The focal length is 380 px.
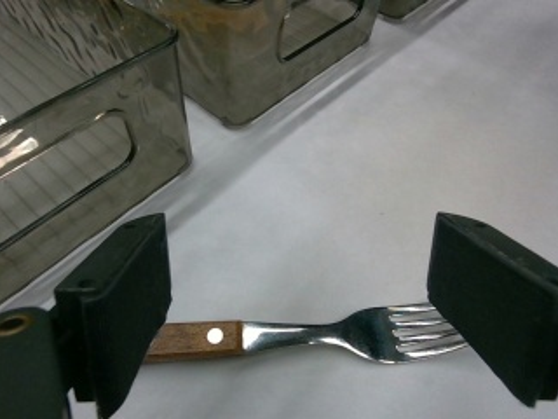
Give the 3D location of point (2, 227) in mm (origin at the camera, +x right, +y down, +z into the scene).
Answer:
(-133, 9, 178)

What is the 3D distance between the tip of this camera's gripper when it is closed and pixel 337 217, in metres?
0.088

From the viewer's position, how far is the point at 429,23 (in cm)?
31.8

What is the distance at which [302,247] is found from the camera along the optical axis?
7.34 inches

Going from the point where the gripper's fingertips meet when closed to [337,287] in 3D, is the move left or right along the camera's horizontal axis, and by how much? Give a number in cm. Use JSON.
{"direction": "right", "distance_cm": 2.0}

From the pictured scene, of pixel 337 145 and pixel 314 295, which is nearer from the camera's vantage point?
pixel 314 295

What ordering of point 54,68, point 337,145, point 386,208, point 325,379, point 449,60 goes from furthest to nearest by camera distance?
point 449,60 → point 54,68 → point 337,145 → point 386,208 → point 325,379

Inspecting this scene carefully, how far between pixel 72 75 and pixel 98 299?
235 mm

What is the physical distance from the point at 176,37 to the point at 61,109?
0.053 metres

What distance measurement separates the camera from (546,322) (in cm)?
6.8

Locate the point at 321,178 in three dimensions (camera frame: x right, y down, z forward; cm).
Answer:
(2.4, -1.7, 21.2)

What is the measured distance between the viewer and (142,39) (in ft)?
0.562

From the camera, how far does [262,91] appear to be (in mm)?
221

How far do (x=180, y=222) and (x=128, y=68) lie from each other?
0.078m

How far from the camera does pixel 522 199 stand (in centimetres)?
21.3

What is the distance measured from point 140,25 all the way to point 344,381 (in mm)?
175

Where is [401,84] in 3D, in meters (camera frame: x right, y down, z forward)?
(0.086, -0.087, 0.267)

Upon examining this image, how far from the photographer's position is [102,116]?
141mm

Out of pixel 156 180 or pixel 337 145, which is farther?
pixel 337 145

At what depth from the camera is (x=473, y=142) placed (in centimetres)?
23.8

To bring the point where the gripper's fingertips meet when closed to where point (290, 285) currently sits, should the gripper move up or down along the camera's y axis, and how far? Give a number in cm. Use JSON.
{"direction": "down", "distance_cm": 2.7}

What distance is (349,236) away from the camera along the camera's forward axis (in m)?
0.192

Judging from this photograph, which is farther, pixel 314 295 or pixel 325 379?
pixel 314 295

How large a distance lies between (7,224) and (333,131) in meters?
0.183

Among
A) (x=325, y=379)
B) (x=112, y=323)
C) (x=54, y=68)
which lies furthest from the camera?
(x=54, y=68)

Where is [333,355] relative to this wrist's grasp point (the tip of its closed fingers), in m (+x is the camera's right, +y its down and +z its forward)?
(0.016, 0.053, 0.044)

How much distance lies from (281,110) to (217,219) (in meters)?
0.090
